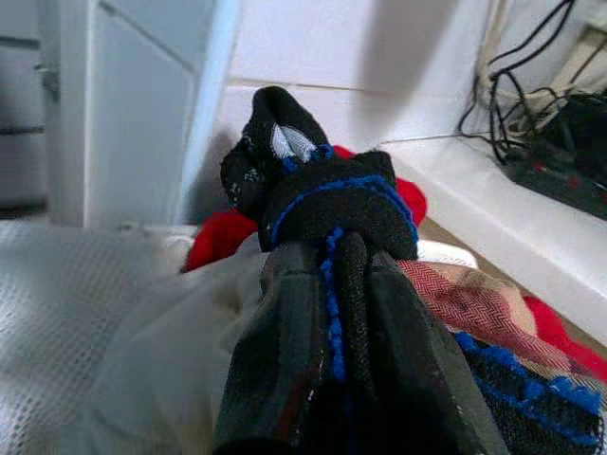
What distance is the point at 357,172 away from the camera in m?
0.11

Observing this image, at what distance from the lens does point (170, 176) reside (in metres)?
0.25

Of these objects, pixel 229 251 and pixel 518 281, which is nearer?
pixel 229 251

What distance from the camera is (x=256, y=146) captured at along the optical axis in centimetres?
14.5

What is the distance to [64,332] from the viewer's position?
0.14 meters

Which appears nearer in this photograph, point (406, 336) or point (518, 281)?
point (406, 336)

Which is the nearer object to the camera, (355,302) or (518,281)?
(355,302)

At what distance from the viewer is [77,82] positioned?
0.948 feet

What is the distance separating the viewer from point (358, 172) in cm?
11.5

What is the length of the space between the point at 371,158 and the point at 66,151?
300mm

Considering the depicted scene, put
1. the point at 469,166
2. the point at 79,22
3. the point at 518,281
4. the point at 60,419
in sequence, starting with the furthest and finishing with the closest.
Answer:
the point at 469,166
the point at 518,281
the point at 79,22
the point at 60,419

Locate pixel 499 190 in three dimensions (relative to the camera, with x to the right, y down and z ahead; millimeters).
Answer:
(238, -40, 450)

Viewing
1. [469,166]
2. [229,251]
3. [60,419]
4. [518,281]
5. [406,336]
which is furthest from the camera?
[469,166]

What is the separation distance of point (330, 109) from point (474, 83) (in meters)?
0.28

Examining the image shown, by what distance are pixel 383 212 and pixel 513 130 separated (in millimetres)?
579

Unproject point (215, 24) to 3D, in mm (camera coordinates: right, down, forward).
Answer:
(-43, -102, 194)

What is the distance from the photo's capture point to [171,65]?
22.3cm

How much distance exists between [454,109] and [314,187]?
46.0 cm

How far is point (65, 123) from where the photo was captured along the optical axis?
12.25 inches

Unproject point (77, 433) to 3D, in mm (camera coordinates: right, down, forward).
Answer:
(-75, 71, 127)

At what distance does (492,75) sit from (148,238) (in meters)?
0.48

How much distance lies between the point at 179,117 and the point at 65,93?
13.4cm

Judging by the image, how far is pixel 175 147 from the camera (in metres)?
0.24
